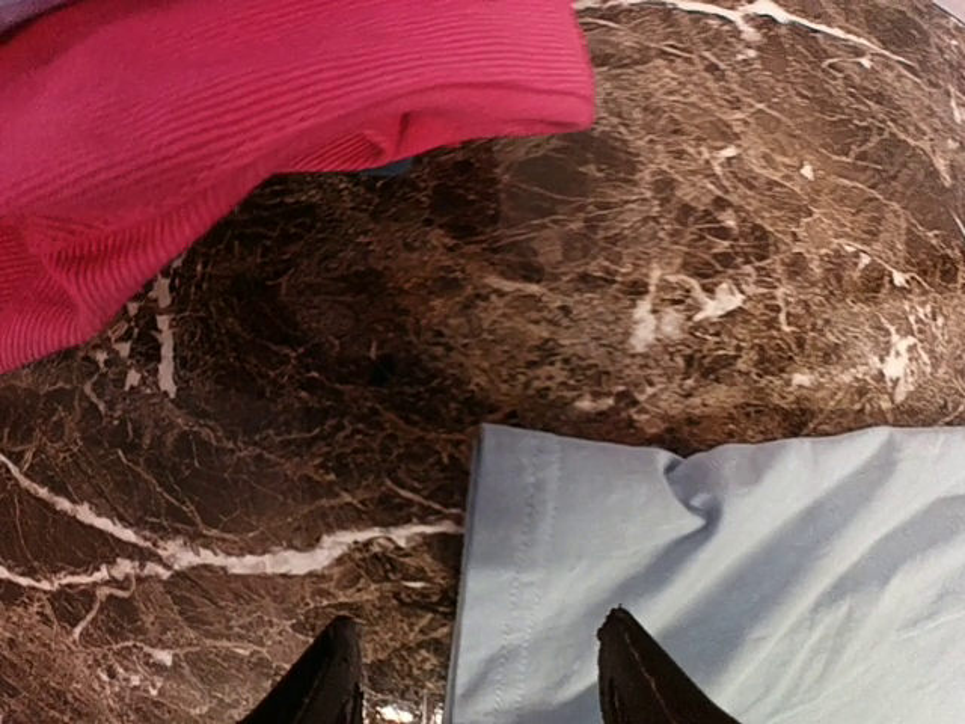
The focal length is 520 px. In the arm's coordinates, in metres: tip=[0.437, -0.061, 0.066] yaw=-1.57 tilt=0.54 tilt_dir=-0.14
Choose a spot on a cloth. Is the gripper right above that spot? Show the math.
Cloth: pixel (792, 569)
Going straight down, the gripper lands at: (469, 583)
Gap right in the image ~ 0.107 m
Gap up in the image ~ -0.010 m, ignoring height (the point only appears above the landing spot because of the viewpoint)
Image right, in the arm's axes = (cos(yaw), sin(yaw)) = (cos(-1.57), sin(-1.57)) = (0.001, -1.000)
Image up, in the arm's axes = (-sin(yaw), cos(yaw)) = (1.000, 0.001)
Move = gap right * image right + gap up * image up = 0.107 * (0.001, -1.000) + (-0.010) * (1.000, 0.001) = (-0.010, -0.107) m
New position = tip + move = (0.437, -0.061) + (-0.010, -0.107) = (0.427, -0.168) m
Length of the move = sqrt((-0.010)**2 + (-0.107)**2) = 0.107 m
Lined up (within 0.02 m)? 0.107 >= 0.02, so no
